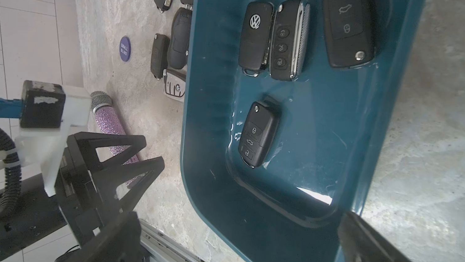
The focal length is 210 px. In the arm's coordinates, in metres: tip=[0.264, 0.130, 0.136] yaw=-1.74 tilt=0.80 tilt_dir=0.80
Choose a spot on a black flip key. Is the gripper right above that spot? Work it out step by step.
Black flip key: pixel (254, 39)
Spot straight below the gripper: (327, 155)
Error right in the image: about -0.066 m
Error up in the image: about 0.102 m
Image right, in the arm's axes = (cos(yaw), sin(yaw)) = (cos(-1.74), sin(-1.74)) = (-0.168, -0.986)
Image up, in the arm's axes = (-sin(yaw), cos(yaw)) = (0.986, -0.168)
Move = error right * image right + error up * image up = -0.066 * (-0.168, -0.986) + 0.102 * (0.986, -0.168) = (0.112, 0.048) m
Target = tip + move = (0.264, 0.130) + (0.112, 0.048) = (0.376, 0.178) m
Distance to move = sqrt(0.112^2 + 0.048^2) = 0.122 m
Lined up (within 0.02 m)? 0.122 >= 0.02, so no
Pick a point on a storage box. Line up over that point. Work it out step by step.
Storage box: pixel (196, 128)
Spot straight below the gripper: (327, 155)
Error right in the image: about -0.113 m
Error up in the image: about 0.017 m
Image right, in the arm's axes = (cos(yaw), sin(yaw)) = (cos(-1.74), sin(-1.74)) = (-0.168, -0.986)
Image up, in the arm's axes = (-sin(yaw), cos(yaw)) = (0.986, -0.168)
Move = error right * image right + error up * image up = -0.113 * (-0.168, -0.986) + 0.017 * (0.986, -0.168) = (0.036, 0.109) m
Target = tip + move = (0.264, 0.130) + (0.036, 0.109) = (0.300, 0.239) m
Distance to move = sqrt(0.036^2 + 0.109^2) = 0.115 m
Already lined up (within 0.02 m)? 0.115 >= 0.02, so no
